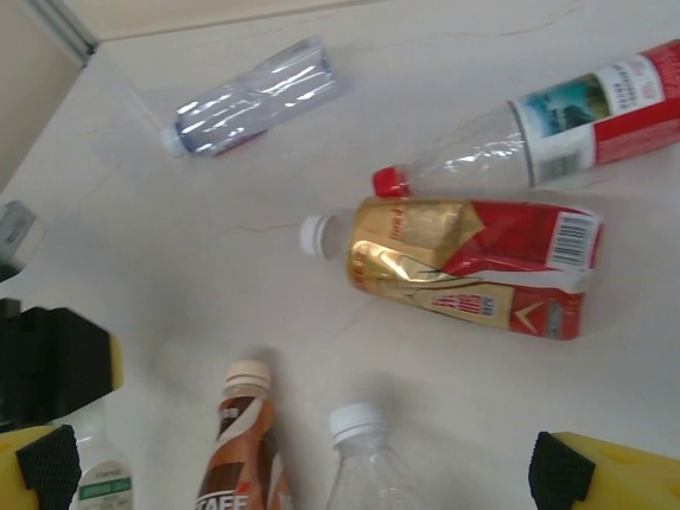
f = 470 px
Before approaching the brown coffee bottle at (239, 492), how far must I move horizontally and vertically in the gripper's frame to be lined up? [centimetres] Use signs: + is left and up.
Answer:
[3.5, -14.7]
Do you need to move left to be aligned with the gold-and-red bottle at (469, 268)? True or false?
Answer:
false
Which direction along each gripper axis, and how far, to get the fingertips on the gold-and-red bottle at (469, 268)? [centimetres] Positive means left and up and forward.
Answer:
[-9.2, -3.6, 16.7]
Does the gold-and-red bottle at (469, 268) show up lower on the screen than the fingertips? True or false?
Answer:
false
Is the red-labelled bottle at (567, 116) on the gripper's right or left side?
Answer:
right
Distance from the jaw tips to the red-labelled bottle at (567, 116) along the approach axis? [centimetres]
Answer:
21.9
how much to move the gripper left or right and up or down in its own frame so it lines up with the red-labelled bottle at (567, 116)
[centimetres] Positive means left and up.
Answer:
[-15.5, 3.8]
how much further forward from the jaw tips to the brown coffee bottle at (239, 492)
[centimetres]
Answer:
10.9
